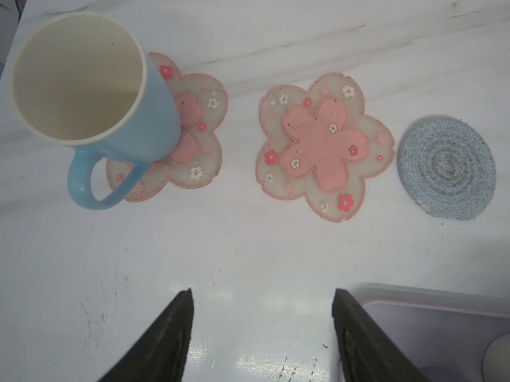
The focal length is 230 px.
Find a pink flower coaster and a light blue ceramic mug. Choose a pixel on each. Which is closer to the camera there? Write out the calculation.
Pink flower coaster: at (328, 147), depth ≈ 24.6 cm
Light blue ceramic mug: at (92, 95), depth ≈ 18.8 cm
Comparison: 18.8 < 24.6
Closer to the camera: light blue ceramic mug
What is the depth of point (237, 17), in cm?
26.5
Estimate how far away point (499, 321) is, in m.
0.224
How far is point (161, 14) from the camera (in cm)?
26.3
